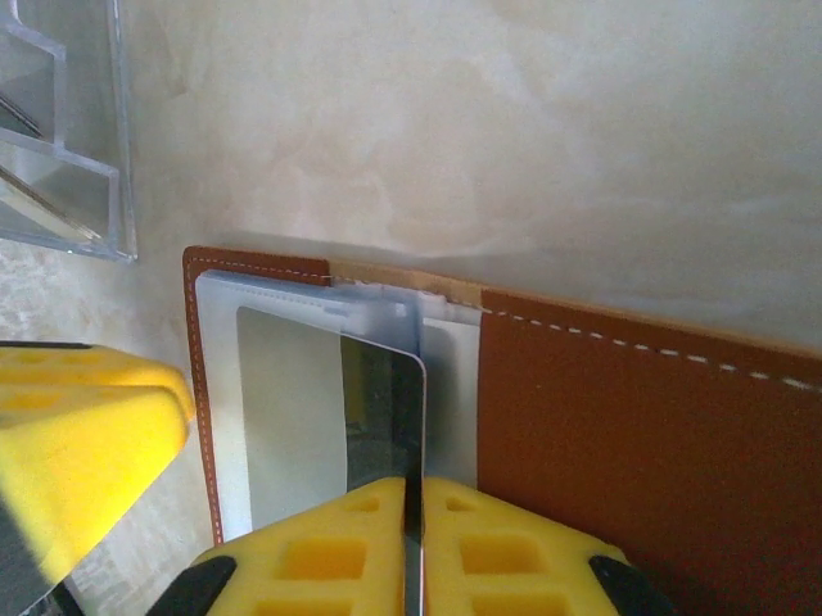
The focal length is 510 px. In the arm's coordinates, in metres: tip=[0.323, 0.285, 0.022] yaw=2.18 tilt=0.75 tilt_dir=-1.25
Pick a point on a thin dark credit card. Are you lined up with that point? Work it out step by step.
Thin dark credit card: pixel (383, 411)
Going straight down, the gripper lands at: (450, 479)
Gap right in the picture: about -0.007 m
Gap up in the picture: about 0.016 m
Picture right, in the arm's axes = (cos(yaw), sin(yaw)) = (cos(2.18), sin(2.18)) = (-0.572, 0.820)
Picture up, in the arm's axes = (-sin(yaw), cos(yaw)) = (-0.820, -0.572)
Move = gap right * picture right + gap up * picture up = -0.007 * (-0.572, 0.820) + 0.016 * (-0.820, -0.572) = (-0.009, -0.015) m
Target = tip + move = (0.323, 0.285) + (-0.009, -0.015) = (0.314, 0.270) m
Distance to move = sqrt((-0.009)^2 + (-0.015)^2) = 0.017 m
Lined up (within 0.02 m)? 0.017 < 0.02, so yes
